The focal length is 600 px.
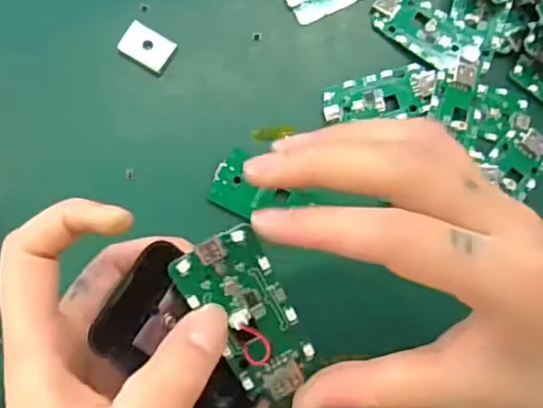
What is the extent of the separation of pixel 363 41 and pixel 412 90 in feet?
0.13

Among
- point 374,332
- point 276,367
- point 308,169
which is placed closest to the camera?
point 308,169

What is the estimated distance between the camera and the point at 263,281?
0.688ft

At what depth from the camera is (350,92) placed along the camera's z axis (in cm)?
34.1

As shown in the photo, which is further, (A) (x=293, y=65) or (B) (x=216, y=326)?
(A) (x=293, y=65)

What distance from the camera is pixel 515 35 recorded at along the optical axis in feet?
1.17

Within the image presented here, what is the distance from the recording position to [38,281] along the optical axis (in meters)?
0.20

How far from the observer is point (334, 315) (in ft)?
1.15

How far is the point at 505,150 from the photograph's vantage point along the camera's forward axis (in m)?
0.35

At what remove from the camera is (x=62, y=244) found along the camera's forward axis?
0.681 ft

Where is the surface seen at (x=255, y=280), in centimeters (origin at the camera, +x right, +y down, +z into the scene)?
(-0.6, 2.6, 20.9)

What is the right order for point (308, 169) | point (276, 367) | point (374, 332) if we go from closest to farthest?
point (308, 169), point (276, 367), point (374, 332)

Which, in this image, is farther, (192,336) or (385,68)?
(385,68)

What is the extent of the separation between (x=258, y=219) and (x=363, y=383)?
6.8 centimetres

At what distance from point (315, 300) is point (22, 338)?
187 mm

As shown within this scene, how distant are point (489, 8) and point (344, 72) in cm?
9.2

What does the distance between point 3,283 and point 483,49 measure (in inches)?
11.29

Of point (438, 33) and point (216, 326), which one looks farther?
point (438, 33)

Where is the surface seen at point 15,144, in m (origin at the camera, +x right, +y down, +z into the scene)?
(-0.146, -0.034, 0.327)

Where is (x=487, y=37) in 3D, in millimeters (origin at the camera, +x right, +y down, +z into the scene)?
(124, -97, 351)

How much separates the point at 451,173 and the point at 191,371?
0.10m

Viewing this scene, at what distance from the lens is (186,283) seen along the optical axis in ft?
0.67

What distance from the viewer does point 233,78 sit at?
0.34 metres
